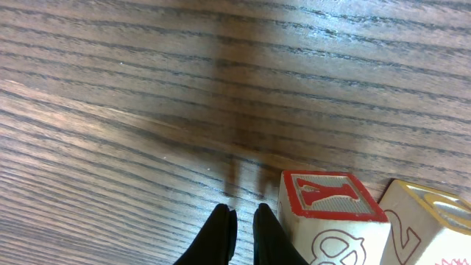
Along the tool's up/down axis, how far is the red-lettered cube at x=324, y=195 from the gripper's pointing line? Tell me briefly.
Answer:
About 1.7 cm up.
